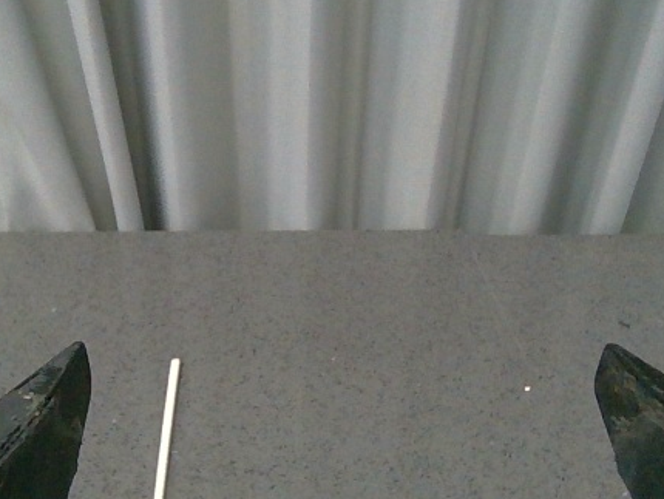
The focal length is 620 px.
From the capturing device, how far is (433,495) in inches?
16.25

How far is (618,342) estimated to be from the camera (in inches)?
21.72

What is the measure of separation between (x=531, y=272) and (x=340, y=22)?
1.026ft

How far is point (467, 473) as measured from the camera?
16.90 inches

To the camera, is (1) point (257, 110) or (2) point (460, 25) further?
(1) point (257, 110)

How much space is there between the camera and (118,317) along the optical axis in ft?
1.789

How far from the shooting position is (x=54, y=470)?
84 millimetres

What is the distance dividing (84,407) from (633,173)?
676 millimetres

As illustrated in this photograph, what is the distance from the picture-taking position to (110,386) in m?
0.476

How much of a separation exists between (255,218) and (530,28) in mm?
362

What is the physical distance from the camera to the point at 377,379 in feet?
1.634

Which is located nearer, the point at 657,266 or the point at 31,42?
the point at 31,42

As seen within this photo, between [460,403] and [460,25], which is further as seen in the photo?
[460,25]

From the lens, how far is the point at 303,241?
66.9cm

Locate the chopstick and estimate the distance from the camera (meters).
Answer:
(162, 471), 0.413 meters

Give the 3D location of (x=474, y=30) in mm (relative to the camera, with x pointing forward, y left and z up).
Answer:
(604, -139, 215)

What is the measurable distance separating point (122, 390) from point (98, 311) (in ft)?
0.349

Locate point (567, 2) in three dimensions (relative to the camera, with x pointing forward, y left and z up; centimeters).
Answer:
(56.7, -21.4, 22.6)
